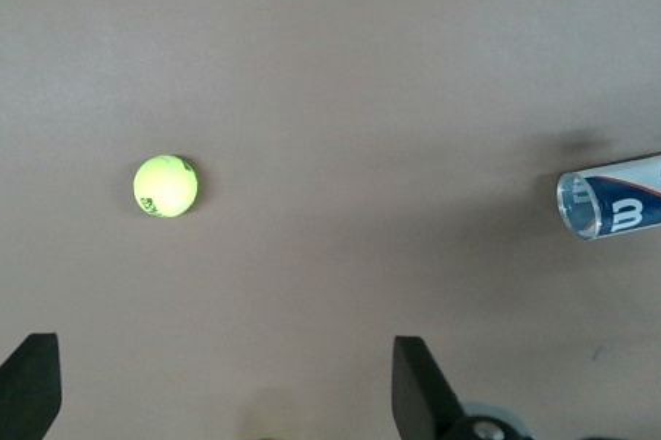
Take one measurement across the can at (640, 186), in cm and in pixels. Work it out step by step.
Physical span ≈ 7.1 cm
Edge pixels: (635, 159), (649, 227)
Span in the image = √((649 − 635)² + (227 − 159)²) = 69 px
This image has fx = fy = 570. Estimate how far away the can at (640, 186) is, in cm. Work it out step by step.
Distance = focal length × physical span / span in the image = 570 × 7.1 / 69 = 58.7 cm
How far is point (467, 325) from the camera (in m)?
0.664
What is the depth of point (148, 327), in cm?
66.6
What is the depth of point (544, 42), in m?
0.635
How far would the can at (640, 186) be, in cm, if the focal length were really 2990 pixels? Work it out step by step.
Distance = focal length × physical span / span in the image = 2990 × 7.1 / 69 = 307.7 cm
